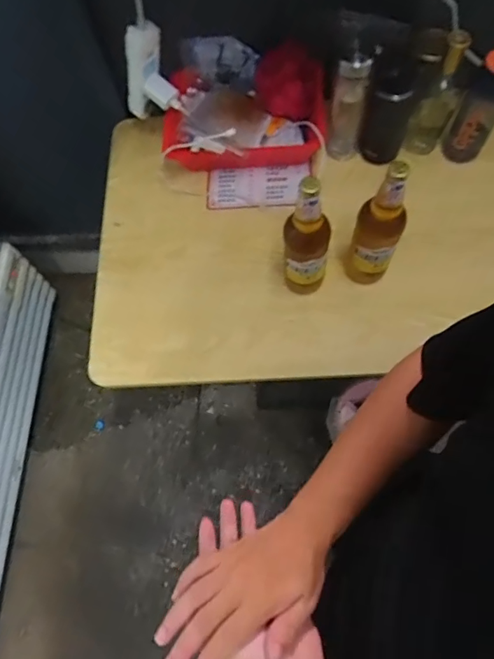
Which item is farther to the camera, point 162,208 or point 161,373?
point 162,208

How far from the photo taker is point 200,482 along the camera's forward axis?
1.322m

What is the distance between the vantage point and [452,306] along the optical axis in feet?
2.600

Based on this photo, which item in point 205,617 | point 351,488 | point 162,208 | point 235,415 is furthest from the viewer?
point 235,415

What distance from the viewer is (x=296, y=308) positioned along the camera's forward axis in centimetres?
82.3

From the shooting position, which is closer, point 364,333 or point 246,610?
point 246,610

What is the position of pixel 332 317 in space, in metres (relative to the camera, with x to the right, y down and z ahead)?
(0.147, -0.021, 0.813)

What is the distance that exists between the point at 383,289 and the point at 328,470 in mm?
432

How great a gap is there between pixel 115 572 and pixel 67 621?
17.1 centimetres

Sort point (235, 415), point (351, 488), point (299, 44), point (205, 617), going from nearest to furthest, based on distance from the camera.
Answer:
point (205, 617), point (351, 488), point (299, 44), point (235, 415)

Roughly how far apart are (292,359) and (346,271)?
17.6cm

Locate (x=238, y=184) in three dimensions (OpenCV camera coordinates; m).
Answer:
(-0.016, -0.276, 0.901)

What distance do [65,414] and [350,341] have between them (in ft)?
3.433

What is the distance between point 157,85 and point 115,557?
1208mm

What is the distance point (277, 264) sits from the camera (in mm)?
845

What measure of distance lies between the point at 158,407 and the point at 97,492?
297 millimetres

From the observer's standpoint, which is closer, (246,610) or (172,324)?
(246,610)

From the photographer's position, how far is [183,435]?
4.668 ft

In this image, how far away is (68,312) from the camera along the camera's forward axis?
1.547 metres

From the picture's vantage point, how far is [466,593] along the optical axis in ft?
1.281

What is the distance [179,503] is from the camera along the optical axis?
127.7 cm

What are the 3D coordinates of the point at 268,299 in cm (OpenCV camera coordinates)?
(3.8, -5.2, 83.4)

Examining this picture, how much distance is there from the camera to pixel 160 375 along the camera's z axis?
80.4 cm
